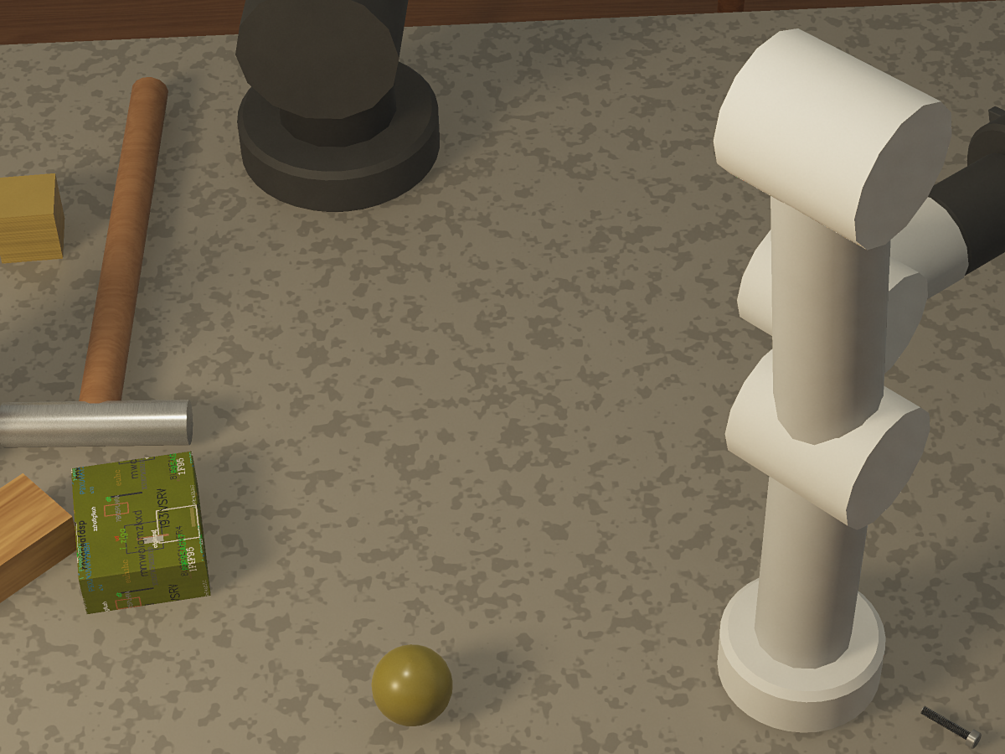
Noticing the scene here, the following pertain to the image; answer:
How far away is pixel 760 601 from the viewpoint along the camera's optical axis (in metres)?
1.200

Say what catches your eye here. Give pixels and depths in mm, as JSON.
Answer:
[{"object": "hammer", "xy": [113, 317], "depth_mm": 1410}, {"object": "ball", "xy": [412, 685], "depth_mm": 1199}]

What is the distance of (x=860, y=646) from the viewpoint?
3.987 feet

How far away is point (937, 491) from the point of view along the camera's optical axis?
1334 mm

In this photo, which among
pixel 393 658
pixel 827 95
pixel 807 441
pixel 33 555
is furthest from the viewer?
pixel 33 555

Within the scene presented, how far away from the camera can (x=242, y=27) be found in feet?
4.640

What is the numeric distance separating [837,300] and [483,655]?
356 millimetres

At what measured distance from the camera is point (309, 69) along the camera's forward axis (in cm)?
143.5

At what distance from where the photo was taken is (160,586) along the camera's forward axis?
4.188ft

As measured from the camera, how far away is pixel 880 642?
1.218 m

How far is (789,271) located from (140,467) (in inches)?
18.51

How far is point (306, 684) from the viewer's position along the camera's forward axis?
4.095 ft

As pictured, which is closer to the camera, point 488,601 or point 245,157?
point 488,601

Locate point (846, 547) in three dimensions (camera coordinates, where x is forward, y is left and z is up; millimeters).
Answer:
(1139, -169, -84)

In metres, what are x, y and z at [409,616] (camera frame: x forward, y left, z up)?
(1.279, 0.052, -0.132)

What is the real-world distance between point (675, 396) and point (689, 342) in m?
0.047

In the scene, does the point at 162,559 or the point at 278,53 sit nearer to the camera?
the point at 162,559

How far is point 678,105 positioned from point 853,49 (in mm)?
138
